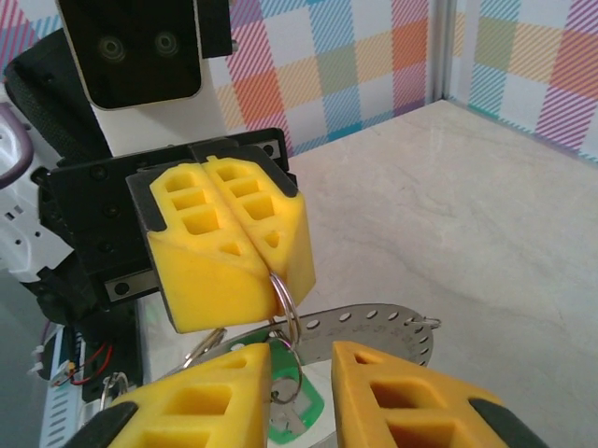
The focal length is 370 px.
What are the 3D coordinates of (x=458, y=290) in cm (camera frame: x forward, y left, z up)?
(44.7, -20.0, -8.0)

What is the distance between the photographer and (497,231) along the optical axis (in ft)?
1.658

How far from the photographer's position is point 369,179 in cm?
64.9

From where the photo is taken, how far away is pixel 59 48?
174mm

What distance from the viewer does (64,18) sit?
114mm

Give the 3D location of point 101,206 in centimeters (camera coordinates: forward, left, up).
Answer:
(14.1, 7.4, 0.7)

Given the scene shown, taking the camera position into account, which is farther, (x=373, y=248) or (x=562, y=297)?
(x=373, y=248)

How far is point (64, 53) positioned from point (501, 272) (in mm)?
483

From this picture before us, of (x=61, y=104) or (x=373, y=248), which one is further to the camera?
(x=373, y=248)

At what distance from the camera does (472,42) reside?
2.410ft

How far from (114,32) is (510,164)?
2.103ft

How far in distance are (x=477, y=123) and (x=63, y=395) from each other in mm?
809

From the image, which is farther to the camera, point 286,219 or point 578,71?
point 578,71

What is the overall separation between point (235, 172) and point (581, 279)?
46.8 centimetres

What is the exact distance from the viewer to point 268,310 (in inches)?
3.76

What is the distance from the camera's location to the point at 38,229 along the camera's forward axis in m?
0.369

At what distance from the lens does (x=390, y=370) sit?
0.074 metres
